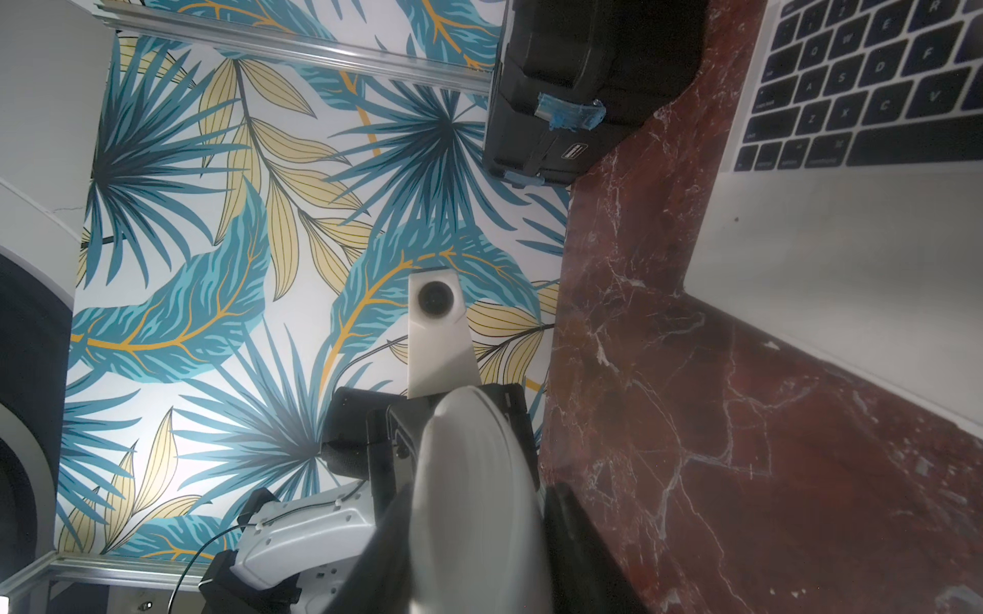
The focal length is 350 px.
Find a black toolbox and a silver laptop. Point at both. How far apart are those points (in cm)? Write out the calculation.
Black toolbox: pixel (589, 56), depth ≈ 31.0 cm
Silver laptop: pixel (837, 254), depth ≈ 18.6 cm
Gap in the image plane ≈ 20.6 cm
Depth gap = 31.0 - 18.6 = 12.4 cm
Distance = √(gap in the image plane² + depth gap²) = √(20.6² + 12.4²) = 24.0 cm
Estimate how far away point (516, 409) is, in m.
0.23
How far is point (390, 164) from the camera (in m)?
0.72
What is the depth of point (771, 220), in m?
0.23
